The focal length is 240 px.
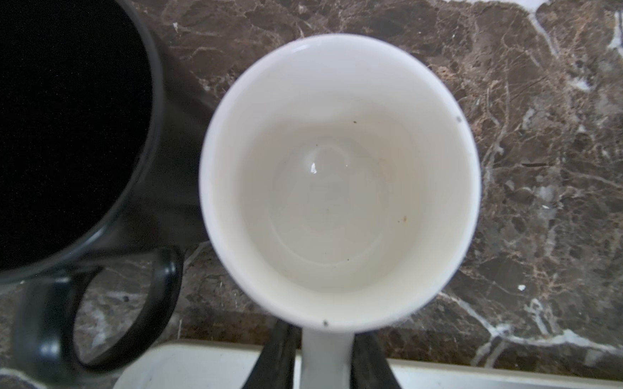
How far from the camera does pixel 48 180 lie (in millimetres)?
97

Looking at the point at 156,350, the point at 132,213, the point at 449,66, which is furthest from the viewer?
the point at 449,66

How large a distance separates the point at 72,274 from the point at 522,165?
232 millimetres

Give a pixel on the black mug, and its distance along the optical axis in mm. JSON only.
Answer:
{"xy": [54, 124], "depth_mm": 98}

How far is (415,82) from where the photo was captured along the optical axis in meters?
0.071

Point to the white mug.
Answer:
(338,183)

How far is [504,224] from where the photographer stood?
15.1 cm

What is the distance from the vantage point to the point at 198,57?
0.168m

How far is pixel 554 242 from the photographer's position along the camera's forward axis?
14.9 cm

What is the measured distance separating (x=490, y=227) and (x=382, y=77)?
0.131m

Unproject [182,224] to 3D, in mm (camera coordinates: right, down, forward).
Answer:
(-48, 10, 91)

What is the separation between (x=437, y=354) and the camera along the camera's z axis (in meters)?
0.143

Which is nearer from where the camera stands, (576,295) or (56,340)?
(56,340)

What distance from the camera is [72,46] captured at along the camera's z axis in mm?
85

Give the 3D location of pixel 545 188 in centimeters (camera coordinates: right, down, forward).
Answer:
(15.7, -0.4, 15.2)

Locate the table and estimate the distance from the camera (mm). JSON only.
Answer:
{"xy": [534, 124], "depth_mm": 157}

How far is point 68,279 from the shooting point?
0.075 meters

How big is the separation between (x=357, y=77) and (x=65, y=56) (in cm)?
10.5

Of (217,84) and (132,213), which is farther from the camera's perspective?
(217,84)

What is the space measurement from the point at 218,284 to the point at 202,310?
0.017m
